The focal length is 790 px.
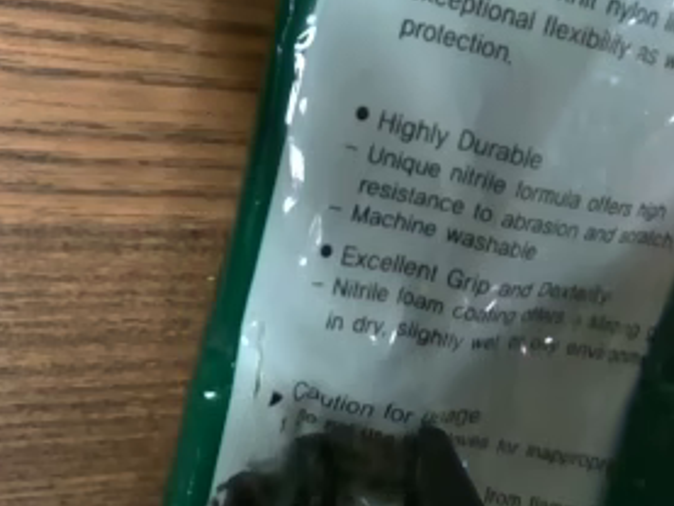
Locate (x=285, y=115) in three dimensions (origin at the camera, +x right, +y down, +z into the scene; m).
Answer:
(-0.005, -0.015, 0.084)

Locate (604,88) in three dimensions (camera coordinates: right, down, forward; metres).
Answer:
(0.030, -0.018, 0.086)

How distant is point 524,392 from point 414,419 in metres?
0.014

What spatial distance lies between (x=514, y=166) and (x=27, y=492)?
65 millimetres

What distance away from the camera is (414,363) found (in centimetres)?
9.5

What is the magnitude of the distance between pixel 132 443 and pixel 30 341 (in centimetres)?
1.7

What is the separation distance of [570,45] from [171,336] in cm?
5.5

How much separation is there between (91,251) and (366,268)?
30 mm

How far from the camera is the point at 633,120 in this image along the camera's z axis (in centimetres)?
8.8

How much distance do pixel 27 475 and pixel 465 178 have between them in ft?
0.192

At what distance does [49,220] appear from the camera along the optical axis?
8.2 centimetres

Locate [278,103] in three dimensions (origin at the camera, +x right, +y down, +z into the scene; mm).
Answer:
(-6, -16, 84)

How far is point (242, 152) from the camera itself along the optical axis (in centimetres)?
8.5

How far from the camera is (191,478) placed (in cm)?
9.6

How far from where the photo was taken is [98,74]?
0.078 meters

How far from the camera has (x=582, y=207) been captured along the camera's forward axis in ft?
0.297

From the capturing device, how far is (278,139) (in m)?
0.085

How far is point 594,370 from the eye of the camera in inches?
3.90
